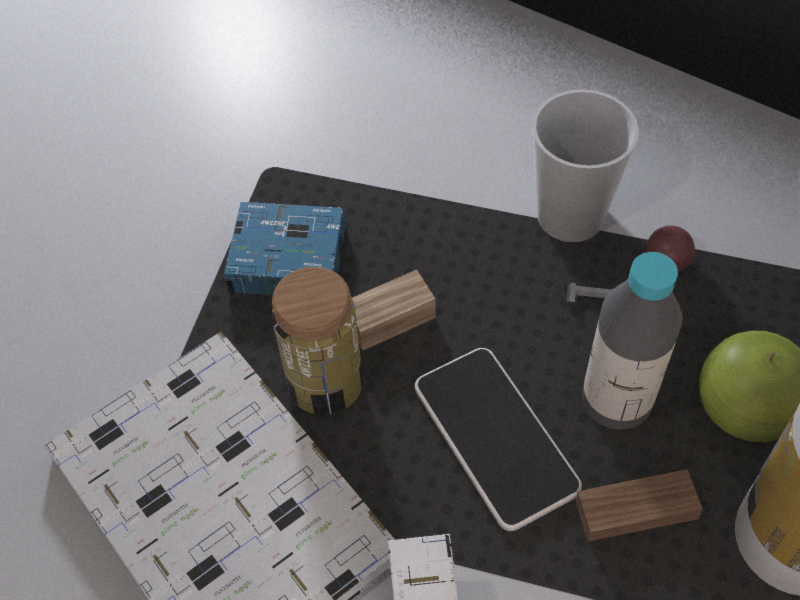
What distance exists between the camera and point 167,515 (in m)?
0.796

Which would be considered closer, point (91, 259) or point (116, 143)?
point (91, 259)

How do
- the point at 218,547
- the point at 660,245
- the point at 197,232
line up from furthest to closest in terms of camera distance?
the point at 197,232, the point at 660,245, the point at 218,547

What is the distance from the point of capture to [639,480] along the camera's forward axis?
0.807 metres

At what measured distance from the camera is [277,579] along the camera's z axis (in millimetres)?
768

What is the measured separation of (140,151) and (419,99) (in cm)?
26.6

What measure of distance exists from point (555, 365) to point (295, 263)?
0.229 meters

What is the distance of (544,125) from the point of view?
0.902 metres

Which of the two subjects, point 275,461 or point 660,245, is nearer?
point 275,461

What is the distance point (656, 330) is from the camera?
74.1 centimetres

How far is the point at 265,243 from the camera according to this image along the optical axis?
0.923 m

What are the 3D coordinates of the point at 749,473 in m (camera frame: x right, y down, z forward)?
(0.263, 0.131, 0.827)

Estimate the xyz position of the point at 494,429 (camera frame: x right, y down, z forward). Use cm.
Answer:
(7.3, 9.9, 84.4)

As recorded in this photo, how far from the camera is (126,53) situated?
3.586ft

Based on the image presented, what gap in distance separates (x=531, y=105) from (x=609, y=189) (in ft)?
0.606

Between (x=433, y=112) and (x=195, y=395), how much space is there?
367mm

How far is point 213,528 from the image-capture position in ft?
2.592
